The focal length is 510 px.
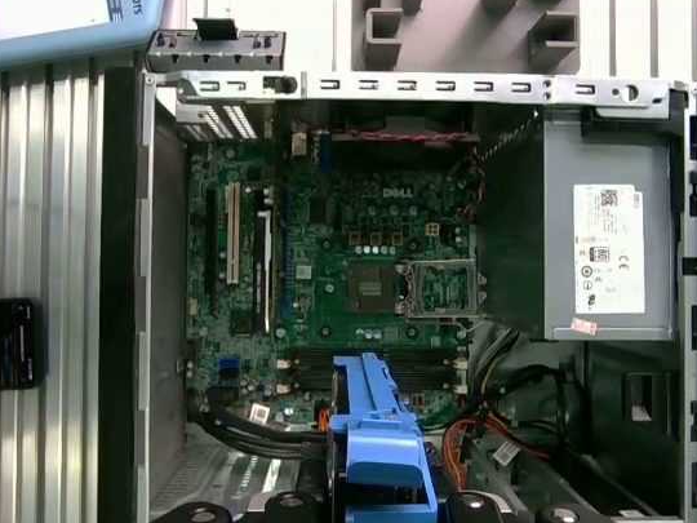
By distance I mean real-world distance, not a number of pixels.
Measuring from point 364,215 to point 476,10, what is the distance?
0.697 ft

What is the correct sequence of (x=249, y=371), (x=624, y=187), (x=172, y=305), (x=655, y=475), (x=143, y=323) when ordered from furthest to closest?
(x=249, y=371)
(x=172, y=305)
(x=655, y=475)
(x=624, y=187)
(x=143, y=323)

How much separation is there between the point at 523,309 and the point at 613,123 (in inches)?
4.99

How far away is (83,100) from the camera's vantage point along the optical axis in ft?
1.493

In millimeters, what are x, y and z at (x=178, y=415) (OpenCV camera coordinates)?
(-143, 129, 427)

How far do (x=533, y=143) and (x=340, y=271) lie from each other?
191mm

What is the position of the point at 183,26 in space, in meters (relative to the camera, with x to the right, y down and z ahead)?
(-0.149, -0.213, 0.458)

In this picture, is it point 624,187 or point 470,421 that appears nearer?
point 624,187

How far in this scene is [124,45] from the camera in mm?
430

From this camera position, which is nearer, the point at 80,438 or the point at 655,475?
the point at 655,475

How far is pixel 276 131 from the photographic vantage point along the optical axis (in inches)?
15.34

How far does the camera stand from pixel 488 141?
1.328 ft

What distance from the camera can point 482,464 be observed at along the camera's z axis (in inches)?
15.35

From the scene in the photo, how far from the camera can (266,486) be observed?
14.27 inches

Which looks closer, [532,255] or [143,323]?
[143,323]

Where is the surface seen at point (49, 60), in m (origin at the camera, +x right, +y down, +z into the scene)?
(-0.260, -0.175, 0.436)

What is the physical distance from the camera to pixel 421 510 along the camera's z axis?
0.116m

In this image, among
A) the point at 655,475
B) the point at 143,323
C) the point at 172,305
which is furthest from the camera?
the point at 172,305

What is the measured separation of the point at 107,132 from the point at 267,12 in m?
0.242

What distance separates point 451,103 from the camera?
0.970 ft

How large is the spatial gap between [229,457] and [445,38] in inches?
16.07

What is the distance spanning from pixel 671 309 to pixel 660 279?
0.75 inches

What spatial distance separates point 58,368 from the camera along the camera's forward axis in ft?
1.477
